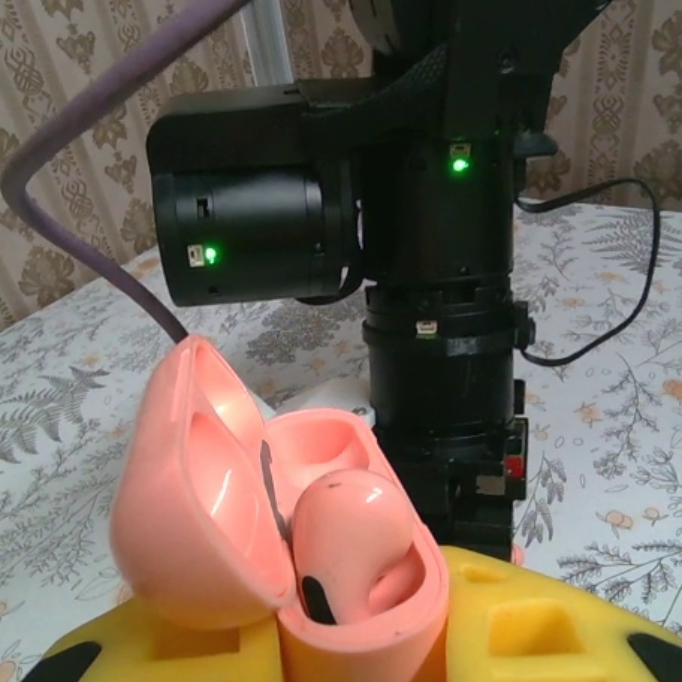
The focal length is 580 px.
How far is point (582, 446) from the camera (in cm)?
36.7
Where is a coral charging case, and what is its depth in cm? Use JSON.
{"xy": [201, 552], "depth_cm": 5.5}
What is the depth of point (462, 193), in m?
0.194
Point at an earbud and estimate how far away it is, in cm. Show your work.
Pixel: (353, 519)
Edges: (292, 547), (410, 547)
Apparent size = 410 - 292 = 118 px
Physical size ~ 1.4 cm
Depth = focal length * physical size / apparent size = 580 * 1.4 / 118 = 6.9 cm
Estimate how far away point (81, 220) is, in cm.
67.1
